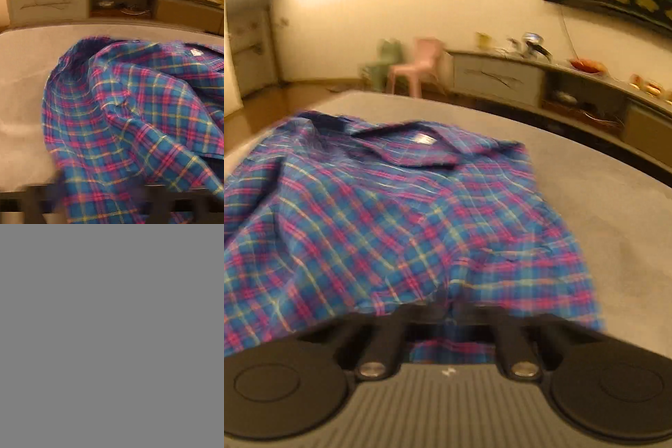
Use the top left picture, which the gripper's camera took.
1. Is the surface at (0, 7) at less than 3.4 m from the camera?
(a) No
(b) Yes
(b) Yes
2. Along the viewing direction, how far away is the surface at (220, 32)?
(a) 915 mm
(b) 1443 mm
(b) 1443 mm
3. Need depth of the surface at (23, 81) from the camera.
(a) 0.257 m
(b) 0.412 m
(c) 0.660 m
(a) 0.257 m
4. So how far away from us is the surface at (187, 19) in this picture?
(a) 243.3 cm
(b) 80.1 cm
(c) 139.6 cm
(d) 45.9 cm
(c) 139.6 cm
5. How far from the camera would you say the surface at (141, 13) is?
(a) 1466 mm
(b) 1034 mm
(a) 1466 mm
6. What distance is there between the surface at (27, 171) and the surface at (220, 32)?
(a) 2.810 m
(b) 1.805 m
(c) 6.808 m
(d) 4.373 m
(b) 1.805 m
